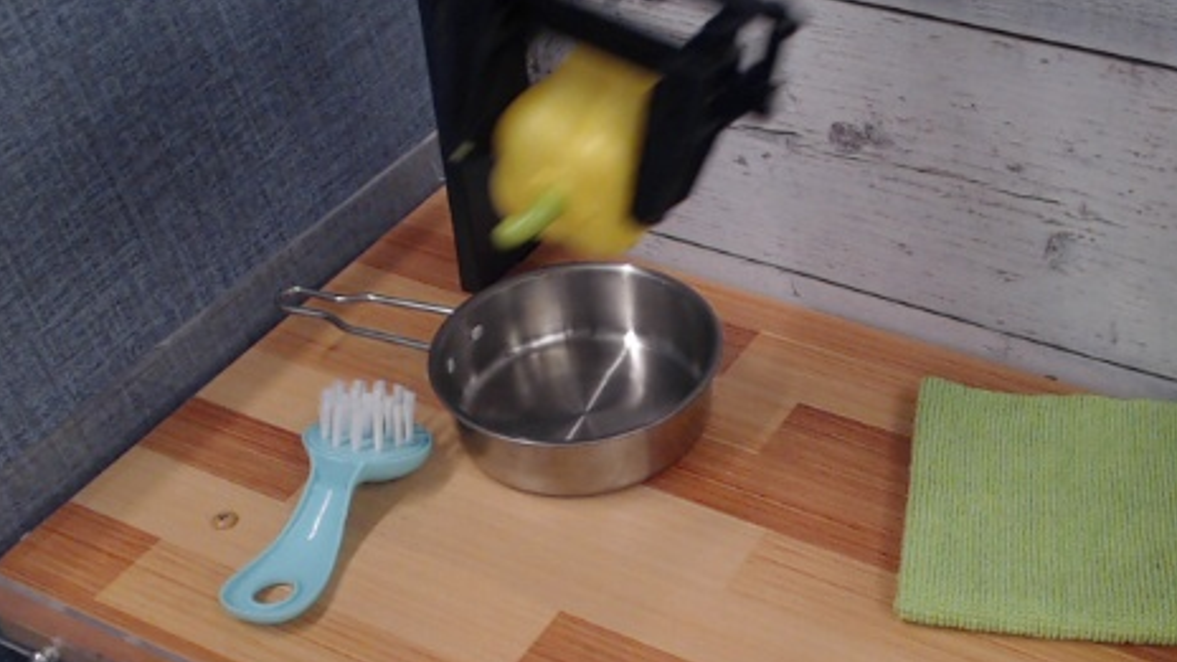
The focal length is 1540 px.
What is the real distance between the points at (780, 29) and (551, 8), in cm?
6.3
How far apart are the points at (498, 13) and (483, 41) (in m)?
0.008
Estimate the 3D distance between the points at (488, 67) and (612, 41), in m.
0.035
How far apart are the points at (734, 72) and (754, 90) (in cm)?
1.0
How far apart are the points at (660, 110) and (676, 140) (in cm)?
0.8
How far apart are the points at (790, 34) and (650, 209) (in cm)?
5.9
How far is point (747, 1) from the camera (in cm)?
39.2
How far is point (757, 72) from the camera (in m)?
0.396
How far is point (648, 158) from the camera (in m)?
0.406
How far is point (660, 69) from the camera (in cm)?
40.2
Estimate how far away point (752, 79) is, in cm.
39.8
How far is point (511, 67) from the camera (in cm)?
42.3
